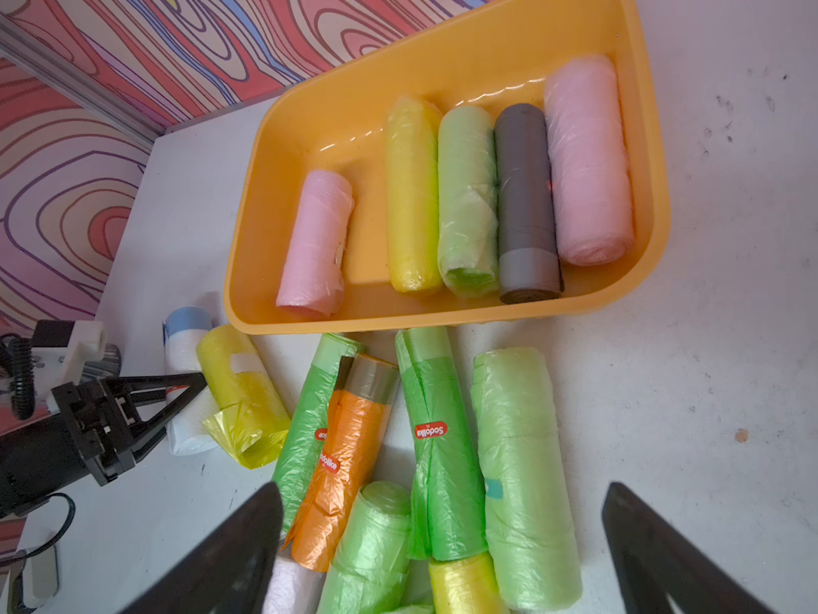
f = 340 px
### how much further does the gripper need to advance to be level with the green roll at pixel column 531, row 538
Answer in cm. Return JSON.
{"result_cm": 5.9}

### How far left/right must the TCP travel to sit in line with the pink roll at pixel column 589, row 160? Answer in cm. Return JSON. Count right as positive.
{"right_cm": 10.2}

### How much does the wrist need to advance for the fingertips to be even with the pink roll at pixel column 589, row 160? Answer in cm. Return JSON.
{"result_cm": 19.8}

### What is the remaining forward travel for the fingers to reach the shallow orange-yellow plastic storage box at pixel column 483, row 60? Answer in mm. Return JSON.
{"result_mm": 314}

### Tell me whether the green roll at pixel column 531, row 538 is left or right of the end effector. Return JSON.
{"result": "right"}

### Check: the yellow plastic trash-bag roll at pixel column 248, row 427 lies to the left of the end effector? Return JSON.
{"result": true}

